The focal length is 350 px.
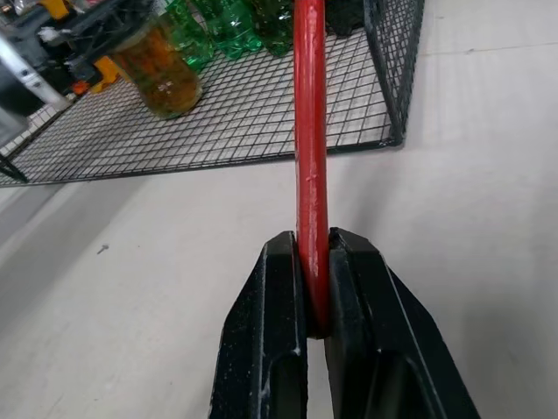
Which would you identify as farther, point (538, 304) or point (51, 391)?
point (51, 391)

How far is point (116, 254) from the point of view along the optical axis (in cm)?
21.4

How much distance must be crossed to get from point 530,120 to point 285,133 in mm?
132

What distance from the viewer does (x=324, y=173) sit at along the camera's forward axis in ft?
0.261

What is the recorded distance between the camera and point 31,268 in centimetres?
24.1

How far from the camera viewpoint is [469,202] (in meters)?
0.143

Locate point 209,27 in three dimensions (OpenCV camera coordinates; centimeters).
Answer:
(-6.8, -17.9, 33.6)

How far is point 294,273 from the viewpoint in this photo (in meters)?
0.072

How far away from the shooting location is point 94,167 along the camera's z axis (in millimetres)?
314

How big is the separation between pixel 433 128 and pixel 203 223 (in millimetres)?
135

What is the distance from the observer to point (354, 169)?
0.181m

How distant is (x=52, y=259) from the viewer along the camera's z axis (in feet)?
0.780

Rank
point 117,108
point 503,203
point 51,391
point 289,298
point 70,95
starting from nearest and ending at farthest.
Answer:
point 289,298 < point 503,203 < point 51,391 < point 70,95 < point 117,108

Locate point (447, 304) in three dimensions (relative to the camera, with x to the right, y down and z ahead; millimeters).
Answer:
(59, 33, 120)

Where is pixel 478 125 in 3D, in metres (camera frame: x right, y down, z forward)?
(0.098, -0.041, 0.168)

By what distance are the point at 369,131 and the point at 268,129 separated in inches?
2.94

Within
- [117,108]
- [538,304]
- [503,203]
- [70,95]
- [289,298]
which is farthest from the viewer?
[117,108]

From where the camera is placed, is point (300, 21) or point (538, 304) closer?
point (300, 21)

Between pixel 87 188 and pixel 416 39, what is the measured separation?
0.928 feet

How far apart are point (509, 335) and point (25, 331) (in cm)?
24.1

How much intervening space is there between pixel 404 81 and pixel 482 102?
0.140 feet

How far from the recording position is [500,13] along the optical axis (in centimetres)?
22.8
